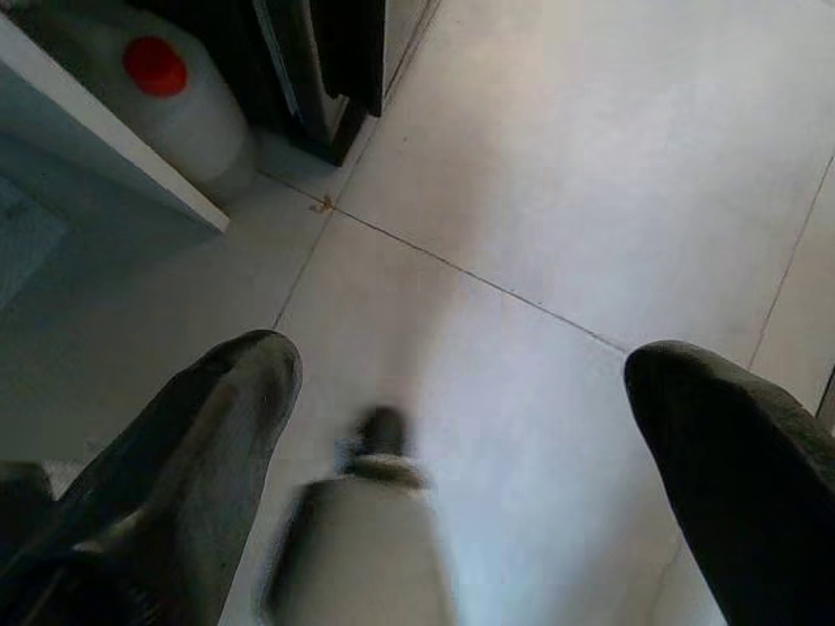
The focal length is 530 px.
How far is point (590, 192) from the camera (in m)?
0.665
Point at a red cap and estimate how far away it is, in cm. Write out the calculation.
Location: (155, 65)
Endpoints: (134, 84), (174, 51)
Span in pixels = √((174 - 134)² + (84 - 51)²) = 52 px
Actual span ≈ 4.3 cm
Depth = focal length · actual span / span in pixels = 530 · 4.3 / 52 = 43.8 cm
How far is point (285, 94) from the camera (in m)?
0.524
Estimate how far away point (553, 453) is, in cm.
63.7
